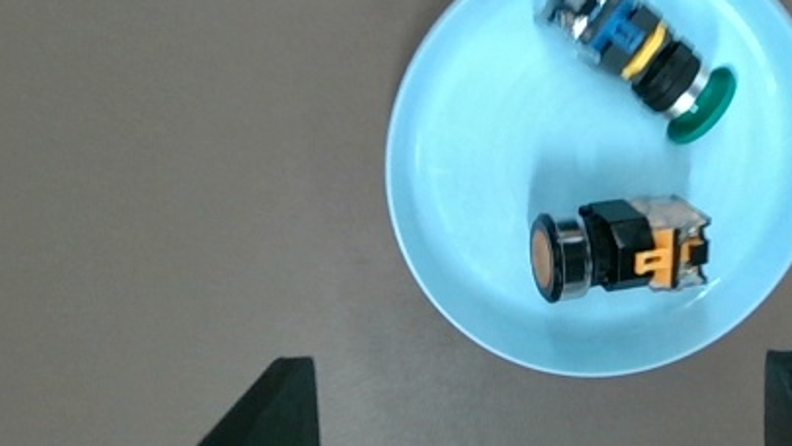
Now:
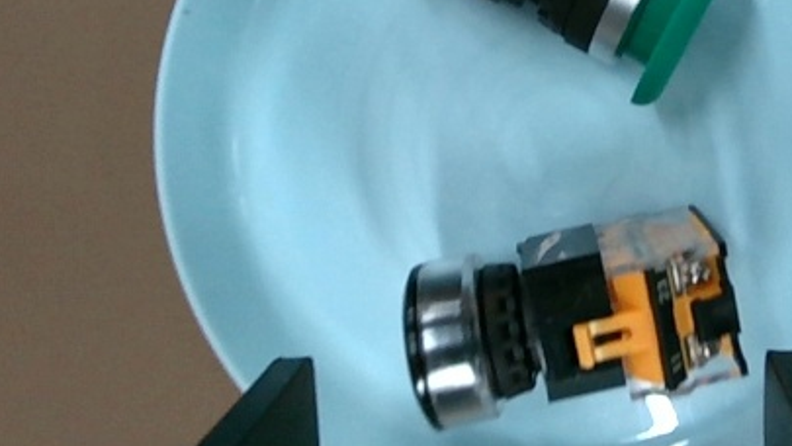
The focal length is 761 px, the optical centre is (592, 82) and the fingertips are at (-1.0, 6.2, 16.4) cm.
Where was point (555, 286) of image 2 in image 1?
[628, 232]
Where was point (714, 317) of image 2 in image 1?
[697, 255]
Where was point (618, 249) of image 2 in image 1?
[656, 215]
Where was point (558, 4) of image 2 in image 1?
[653, 93]
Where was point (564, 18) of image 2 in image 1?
[653, 100]
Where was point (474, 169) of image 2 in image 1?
[558, 161]
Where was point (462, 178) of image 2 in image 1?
[550, 165]
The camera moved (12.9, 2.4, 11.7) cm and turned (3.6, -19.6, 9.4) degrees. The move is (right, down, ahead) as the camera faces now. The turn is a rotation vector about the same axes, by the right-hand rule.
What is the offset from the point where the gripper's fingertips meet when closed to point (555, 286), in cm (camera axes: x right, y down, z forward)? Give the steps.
Same point in image 1: (628, 232)
Lens distortion: small
Corrected for the turn = (628, 232) rotated by (-3.6, 19.6, -9.4) degrees = (938, 266)
Disparity in x = 938 − 555 = 383 px
Pixels from centre = 938 − 592 = 346 px
Depth = (focal length × move right − pixels from centre × move ahead) / disparity = (761 × 12.9 − 346 × 11.7) / 383 = (9816.9 − 4048.2) / 383 = 5768.7 / 383 = 15.1 cm
Right of the camera = (x − centre x) × depth / focal length = (555 − 592) × 15.1 / 761 = -0.7 cm
Down from the camera = (y − centre y) × depth / focal length = (286 − 82) × 15.1 / 761 = 4.0 cm
From the fingertips = (right, down, depth) − fingertips = (-0.7, 4.0, 15.1) − (-1.0, 6.2, 16.4) = (0.3, -2.2, -1.3) cm
Would the fingertips close on that exact spot? no
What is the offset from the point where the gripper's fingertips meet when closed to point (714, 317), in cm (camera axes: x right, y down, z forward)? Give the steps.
Same point in image 1: (697, 255)
Lens distortion: small
Corrected for the turn = (697, 255) rotated by (-3.6, 19.6, -9.4) degrees = (1028, 285)
Disparity in x = 1028 − 714 = 314 px
Pixels from centre = 1028 − 592 = 436 px
Depth = (focal length × move right − pixels from centre × move ahead) / disparity = (761 × 12.9 − 436 × 11.7) / 314 = (9816.9 − 5101.2) / 314 = 4715.7 / 314 = 15.0 cm
Right of the camera = (x − centre x) × depth / focal length = (714 − 592) × 15.0 / 761 = 2.4 cm
Down from the camera = (y − centre y) × depth / focal length = (317 − 82) × 15.0 / 761 = 4.6 cm
From the fingertips = (right, down, depth) − fingertips = (2.4, 4.6, 15.0) − (-1.0, 6.2, 16.4) = (3.4, -1.6, -1.4) cm
Would the fingertips close on that exact spot? maybe
